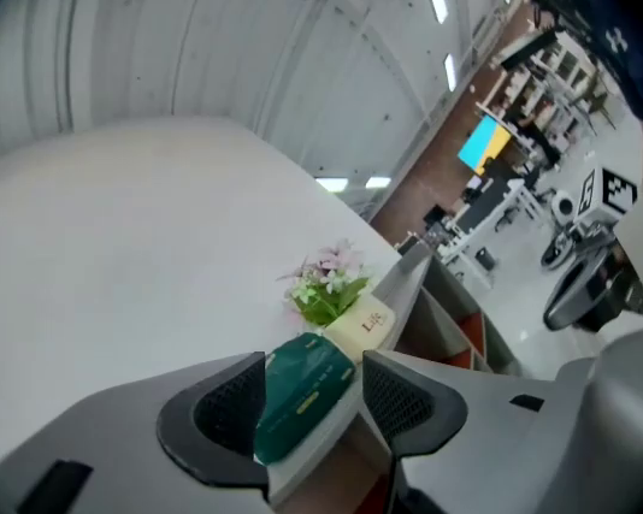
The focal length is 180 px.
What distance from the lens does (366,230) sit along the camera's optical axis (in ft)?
2.403

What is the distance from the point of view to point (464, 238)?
6.367ft

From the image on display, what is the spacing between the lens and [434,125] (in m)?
3.420

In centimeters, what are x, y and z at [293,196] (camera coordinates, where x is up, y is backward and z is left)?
(22.2, -64.3, 10.2)

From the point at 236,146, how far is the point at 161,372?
931mm

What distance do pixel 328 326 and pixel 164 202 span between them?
488 millimetres

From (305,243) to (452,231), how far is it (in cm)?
243.1

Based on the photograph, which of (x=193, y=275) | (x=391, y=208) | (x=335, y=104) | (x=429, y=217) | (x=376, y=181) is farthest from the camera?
(x=391, y=208)

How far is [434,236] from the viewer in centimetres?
229.0

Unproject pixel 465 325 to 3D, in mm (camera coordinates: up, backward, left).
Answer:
(-230, -515, -497)

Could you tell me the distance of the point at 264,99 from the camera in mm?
1199

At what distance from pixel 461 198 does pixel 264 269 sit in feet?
15.886

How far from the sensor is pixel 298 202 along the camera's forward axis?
632 millimetres

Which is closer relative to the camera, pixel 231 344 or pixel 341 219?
pixel 231 344

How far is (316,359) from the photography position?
8.11 inches

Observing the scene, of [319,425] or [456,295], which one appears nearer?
[319,425]

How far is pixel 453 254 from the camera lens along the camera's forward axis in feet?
6.629

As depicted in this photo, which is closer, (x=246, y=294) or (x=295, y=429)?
(x=295, y=429)

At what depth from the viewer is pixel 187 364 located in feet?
0.662

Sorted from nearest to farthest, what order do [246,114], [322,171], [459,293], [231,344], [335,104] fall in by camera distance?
[231,344], [459,293], [246,114], [335,104], [322,171]

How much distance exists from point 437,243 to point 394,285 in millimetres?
2177

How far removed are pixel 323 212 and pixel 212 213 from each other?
15.04 inches

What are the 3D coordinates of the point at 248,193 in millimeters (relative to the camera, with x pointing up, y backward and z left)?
(207, -539, 231)
